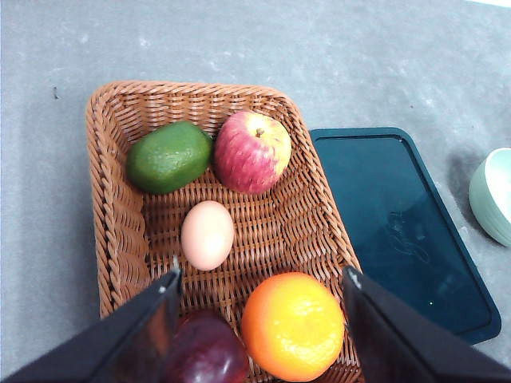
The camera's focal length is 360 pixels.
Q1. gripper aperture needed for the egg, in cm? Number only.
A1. 4.3

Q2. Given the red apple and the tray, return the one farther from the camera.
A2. tray

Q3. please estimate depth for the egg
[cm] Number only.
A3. 29.4

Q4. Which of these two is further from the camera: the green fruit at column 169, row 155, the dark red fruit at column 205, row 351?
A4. green fruit

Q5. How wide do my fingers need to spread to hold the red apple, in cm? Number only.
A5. 6.9

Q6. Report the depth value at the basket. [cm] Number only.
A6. 26.9

